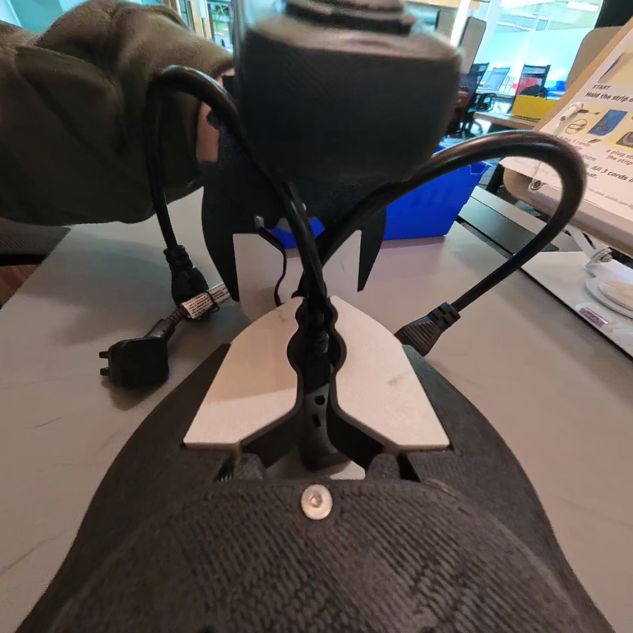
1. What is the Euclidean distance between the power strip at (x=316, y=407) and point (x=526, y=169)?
13.4 inches
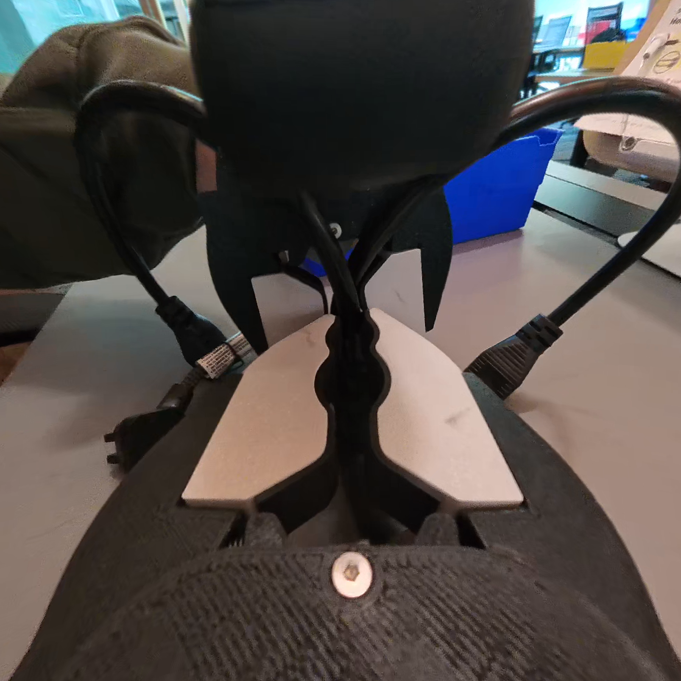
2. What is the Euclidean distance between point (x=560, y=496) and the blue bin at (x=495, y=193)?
14.5 inches
